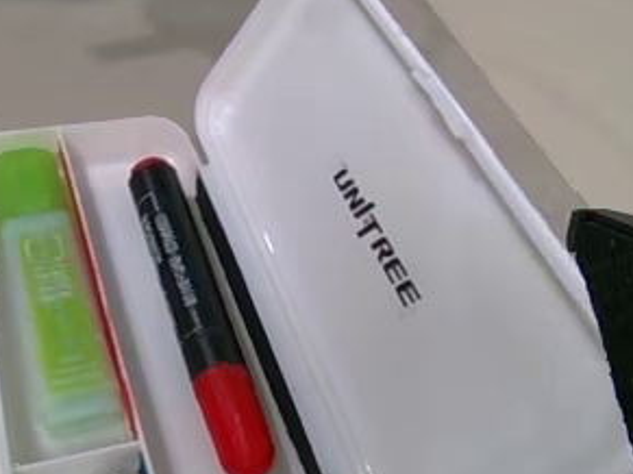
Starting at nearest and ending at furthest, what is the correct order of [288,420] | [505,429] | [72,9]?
[505,429]
[288,420]
[72,9]

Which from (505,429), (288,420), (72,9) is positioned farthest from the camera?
(72,9)

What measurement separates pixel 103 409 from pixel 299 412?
60 mm

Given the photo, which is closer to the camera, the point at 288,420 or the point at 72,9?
the point at 288,420

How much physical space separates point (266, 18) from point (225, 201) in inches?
2.73

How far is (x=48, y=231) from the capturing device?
0.294 meters

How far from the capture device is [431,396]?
24.1 cm

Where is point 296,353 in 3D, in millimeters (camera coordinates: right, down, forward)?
(-7, 37, 281)

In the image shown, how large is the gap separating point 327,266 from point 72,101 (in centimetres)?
15.4

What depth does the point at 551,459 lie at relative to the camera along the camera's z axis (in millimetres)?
208

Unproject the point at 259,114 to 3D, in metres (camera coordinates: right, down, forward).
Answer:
(-0.021, -0.045, 0.314)

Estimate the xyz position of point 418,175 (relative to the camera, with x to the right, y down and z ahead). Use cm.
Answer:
(2.9, -1.8, 24.9)

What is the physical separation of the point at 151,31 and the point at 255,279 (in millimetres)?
167

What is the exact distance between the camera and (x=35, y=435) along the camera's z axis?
25.3 centimetres

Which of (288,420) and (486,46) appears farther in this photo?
(486,46)

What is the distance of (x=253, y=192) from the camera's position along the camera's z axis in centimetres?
31.0

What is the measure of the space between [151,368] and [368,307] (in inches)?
2.90

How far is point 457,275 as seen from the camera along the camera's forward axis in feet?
0.774

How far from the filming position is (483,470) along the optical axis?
22.2 cm

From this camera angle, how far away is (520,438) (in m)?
0.215

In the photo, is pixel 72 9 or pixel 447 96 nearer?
pixel 447 96

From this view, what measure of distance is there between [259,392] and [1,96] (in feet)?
0.581

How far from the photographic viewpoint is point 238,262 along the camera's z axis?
11.97 inches
